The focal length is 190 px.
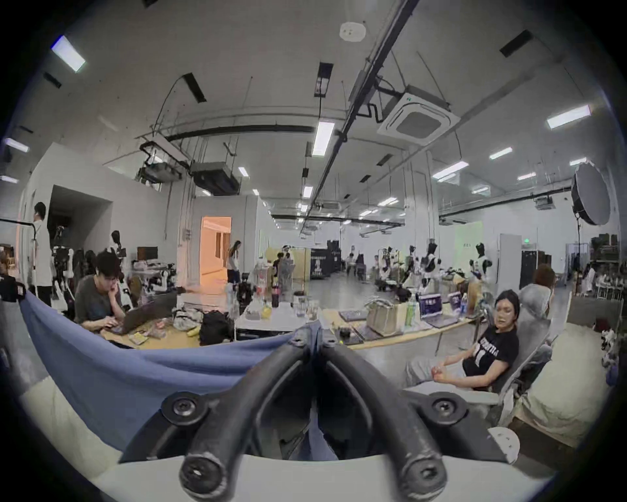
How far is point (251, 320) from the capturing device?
1.17 metres

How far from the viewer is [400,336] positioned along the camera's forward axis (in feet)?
3.97

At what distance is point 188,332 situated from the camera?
3.245 feet

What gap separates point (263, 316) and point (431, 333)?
4.349ft

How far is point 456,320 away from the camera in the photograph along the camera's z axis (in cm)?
133.5

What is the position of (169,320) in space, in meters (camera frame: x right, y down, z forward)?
(-1.134, 0.541, 1.111)

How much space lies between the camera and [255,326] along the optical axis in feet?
3.62

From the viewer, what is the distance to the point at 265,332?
3.502 ft

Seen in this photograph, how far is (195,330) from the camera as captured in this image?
3.387 ft

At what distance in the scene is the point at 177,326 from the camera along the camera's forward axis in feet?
3.27

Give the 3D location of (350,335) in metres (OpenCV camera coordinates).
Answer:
(0.268, 0.612, 1.250)

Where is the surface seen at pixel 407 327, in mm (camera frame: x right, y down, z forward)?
(745, 609, 1281)

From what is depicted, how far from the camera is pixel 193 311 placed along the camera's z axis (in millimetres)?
1236
